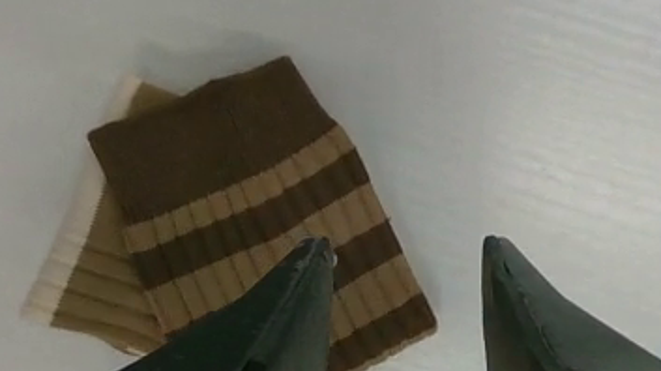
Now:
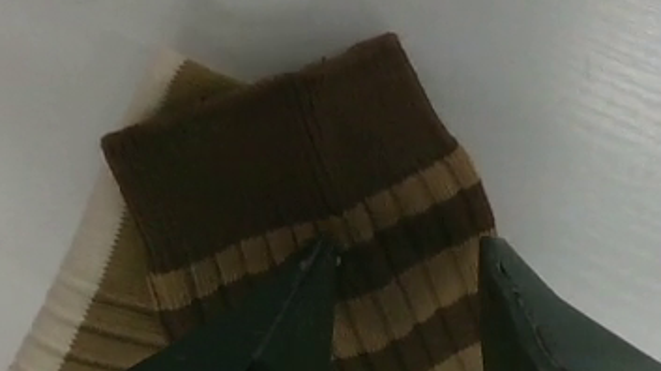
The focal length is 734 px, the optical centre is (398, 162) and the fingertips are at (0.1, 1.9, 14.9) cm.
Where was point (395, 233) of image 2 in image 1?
[298, 189]
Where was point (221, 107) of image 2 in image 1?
[171, 109]
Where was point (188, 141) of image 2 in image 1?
[148, 133]
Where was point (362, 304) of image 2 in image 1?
[280, 243]
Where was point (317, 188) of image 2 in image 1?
[241, 160]
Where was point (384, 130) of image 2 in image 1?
[282, 112]
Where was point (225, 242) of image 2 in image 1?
[179, 203]
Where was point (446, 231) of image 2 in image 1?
[335, 186]
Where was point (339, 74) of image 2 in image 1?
[252, 83]
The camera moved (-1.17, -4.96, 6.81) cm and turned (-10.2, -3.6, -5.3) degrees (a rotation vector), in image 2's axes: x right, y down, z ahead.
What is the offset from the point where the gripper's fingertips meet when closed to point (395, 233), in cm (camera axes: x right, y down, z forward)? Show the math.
In image 1: (298, 189)
Lens distortion: small
Corrected for the turn = (298, 189) rotated by (10.2, 3.6, 5.3) degrees = (348, 51)
Disparity in y = 51 - 233 = -182 px
Pixels from centre = 51 - 162 = -111 px
Depth = (focal length · move down - pixels from centre · move ahead) / disparity = (734 · (-4.96) - (-111) · 6.81) / (-182) = (-3640.64 - (-755.91)) / (-182) = -2884.73 / (-182) = 15.9 cm
Right of the camera = (x - centre x) · depth / focal length = (395 - 398) · 15.9 / 734 = -0.1 cm
Down from the camera = (y - centre y) · depth / focal length = (233 - 162) · 15.9 / 734 = 1.5 cm
Offset = (right, down, depth) - fingertips = (-0.1, 1.5, 15.9) - (0.1, 1.9, 14.9) = (-0.2, -0.4, 1.0) cm
Between the fingers? maybe
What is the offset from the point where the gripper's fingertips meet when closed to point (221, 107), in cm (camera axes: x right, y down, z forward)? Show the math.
In image 1: (171, 109)
Lens distortion: small
Corrected for the turn = (171, 109) rotated by (10.2, 3.6, 5.3) degrees = (226, -42)
Disparity in y = -42 - 107 = -149 px
Pixels from centre = -42 - 162 = -204 px
Depth = (focal length · move down - pixels from centre · move ahead) / disparity = (734 · (-4.96) - (-204) · 6.81) / (-149) = (-3640.64 - (-1389.24)) / (-149) = -2251.4 / (-149) = 15.1 cm
Right of the camera = (x - centre x) · depth / focal length = (221 - 398) · 15.1 / 734 = -3.6 cm
Down from the camera = (y - centre y) · depth / focal length = (107 - 162) · 15.1 / 734 = -1.1 cm
Offset = (right, down, depth) - fingertips = (-3.6, -1.1, 15.1) - (0.1, 1.9, 14.9) = (-3.7, -3.0, 0.2) cm
Between the fingers? no
